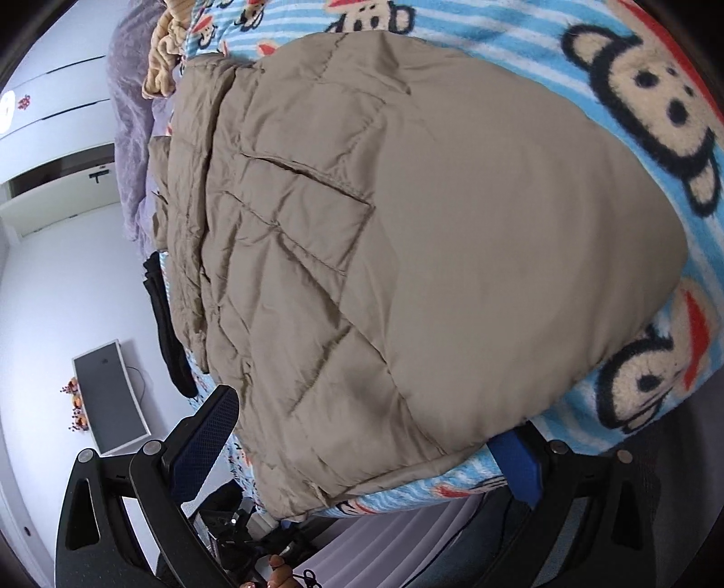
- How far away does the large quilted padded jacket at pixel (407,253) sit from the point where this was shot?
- About 12.1 cm.
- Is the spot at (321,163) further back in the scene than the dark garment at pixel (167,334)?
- No.
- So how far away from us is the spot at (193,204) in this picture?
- About 26.7 cm.
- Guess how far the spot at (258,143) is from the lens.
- About 16.6 cm.
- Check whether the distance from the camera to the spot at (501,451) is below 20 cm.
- Yes.
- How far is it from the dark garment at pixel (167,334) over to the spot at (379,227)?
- About 90.0 cm.
